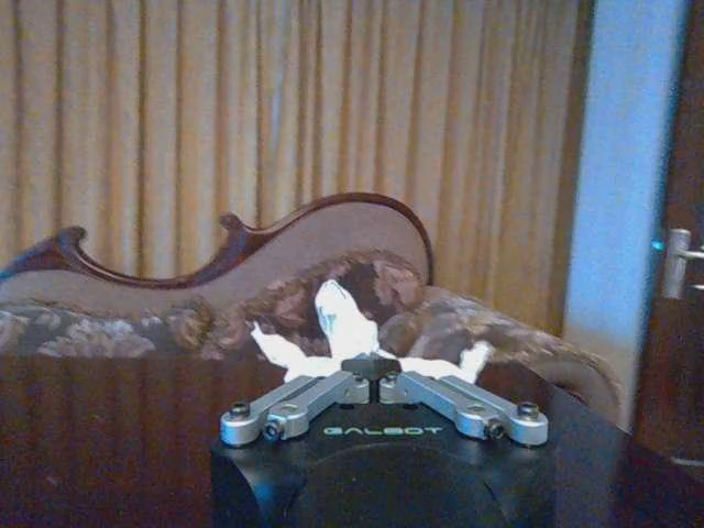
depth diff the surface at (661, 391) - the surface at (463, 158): -80 cm
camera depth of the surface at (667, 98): 149 cm
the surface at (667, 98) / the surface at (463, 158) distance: 95 cm
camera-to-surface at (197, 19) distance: 202 cm
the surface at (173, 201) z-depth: 209 cm
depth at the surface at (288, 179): 214 cm
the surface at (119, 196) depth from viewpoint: 206 cm
